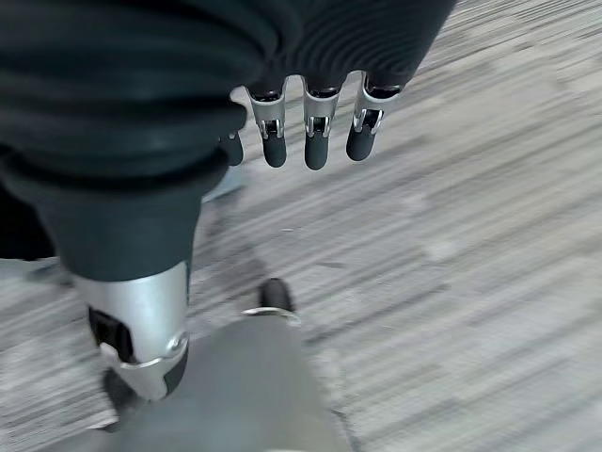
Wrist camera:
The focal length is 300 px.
The 3D distance between point <21, 373> and point <395, 155> comes to 841 mm.
The camera is separated from point <18, 347> by 556 mm.
The camera sees point <452, 95> at a depth of 658 mm.
Relative to the camera, point <584, 88> sits at a depth of 654 mm.
Going straight from point <455, 208> to point <18, 347> covers 886 mm.
In the real scene, point <584, 88> and point <452, 95> are separated by 303 mm, point to point.
